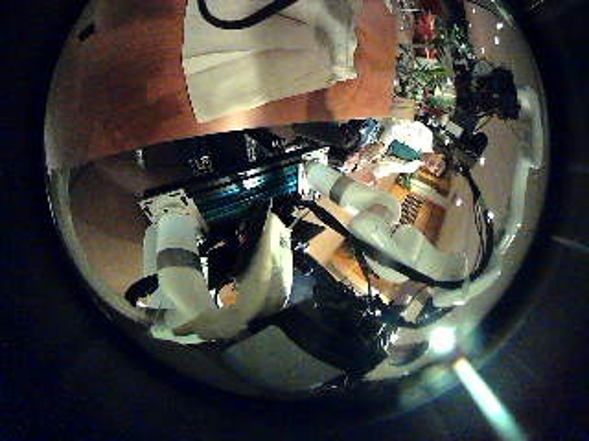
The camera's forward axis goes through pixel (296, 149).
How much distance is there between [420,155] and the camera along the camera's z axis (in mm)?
935

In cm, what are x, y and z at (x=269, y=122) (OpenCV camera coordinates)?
(-5.7, -5.7, 28.9)

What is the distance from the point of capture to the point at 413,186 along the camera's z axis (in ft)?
15.25

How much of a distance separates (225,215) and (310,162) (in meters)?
0.32

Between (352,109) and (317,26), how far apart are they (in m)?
0.29

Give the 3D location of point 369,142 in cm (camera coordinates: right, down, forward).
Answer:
(47.1, -4.2, 84.4)

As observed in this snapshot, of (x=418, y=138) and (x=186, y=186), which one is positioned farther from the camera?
(x=418, y=138)

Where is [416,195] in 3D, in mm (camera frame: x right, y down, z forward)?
(4994, 1952, 4424)

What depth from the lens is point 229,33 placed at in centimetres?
16.0

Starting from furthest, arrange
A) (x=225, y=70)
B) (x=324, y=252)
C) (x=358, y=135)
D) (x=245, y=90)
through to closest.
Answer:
(x=324, y=252) > (x=358, y=135) > (x=245, y=90) > (x=225, y=70)

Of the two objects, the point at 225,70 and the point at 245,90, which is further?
the point at 245,90

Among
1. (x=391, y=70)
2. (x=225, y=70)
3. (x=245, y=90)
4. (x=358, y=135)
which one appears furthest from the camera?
(x=358, y=135)

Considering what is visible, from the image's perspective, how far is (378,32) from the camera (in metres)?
0.42

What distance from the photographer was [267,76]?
0.808ft

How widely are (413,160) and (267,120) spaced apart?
1.27 meters

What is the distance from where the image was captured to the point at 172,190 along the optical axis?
0.24 metres

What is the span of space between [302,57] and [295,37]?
0.05 meters

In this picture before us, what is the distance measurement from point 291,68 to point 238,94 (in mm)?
124

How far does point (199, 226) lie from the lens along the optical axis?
294mm

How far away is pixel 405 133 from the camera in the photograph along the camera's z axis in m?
0.91

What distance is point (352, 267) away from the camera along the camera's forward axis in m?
3.15

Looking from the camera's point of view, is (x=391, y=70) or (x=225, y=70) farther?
(x=391, y=70)

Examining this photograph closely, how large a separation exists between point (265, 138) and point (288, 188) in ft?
0.61
